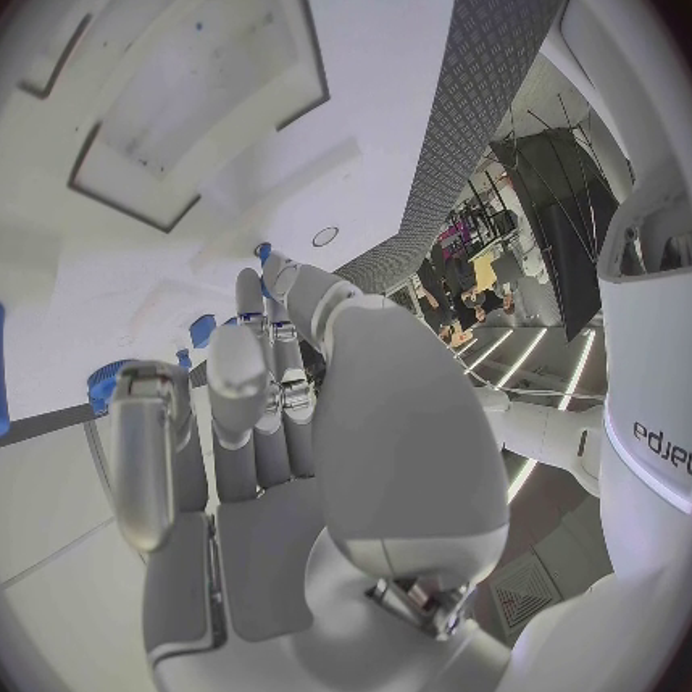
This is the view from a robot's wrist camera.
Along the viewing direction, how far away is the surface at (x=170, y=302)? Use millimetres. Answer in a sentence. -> Measured from the camera, the surface at (x=170, y=302) is 117 mm away.
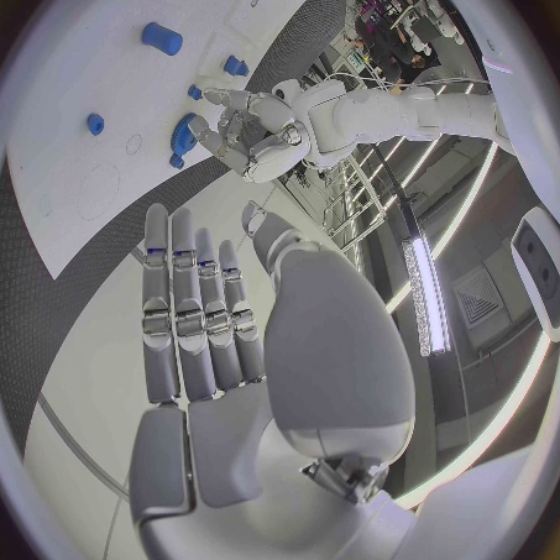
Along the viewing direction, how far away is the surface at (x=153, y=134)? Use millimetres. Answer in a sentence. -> Measured from the camera, the surface at (x=153, y=134) is 150 mm away.
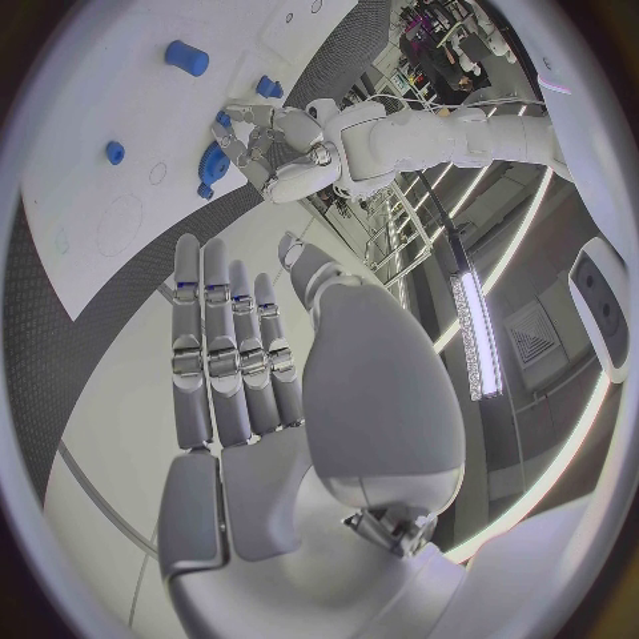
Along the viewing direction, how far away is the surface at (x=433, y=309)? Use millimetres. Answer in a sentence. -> Measured from the camera, the surface at (x=433, y=309) is 2192 mm away.
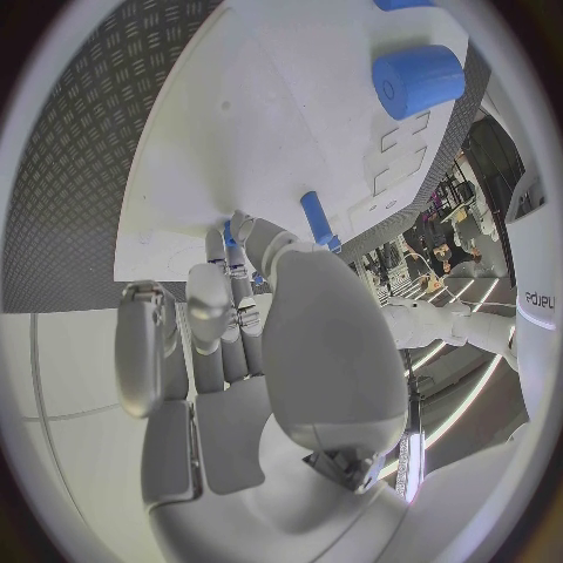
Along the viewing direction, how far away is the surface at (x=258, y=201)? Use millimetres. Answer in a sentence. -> Measured from the camera, the surface at (x=258, y=201) is 133 mm away.
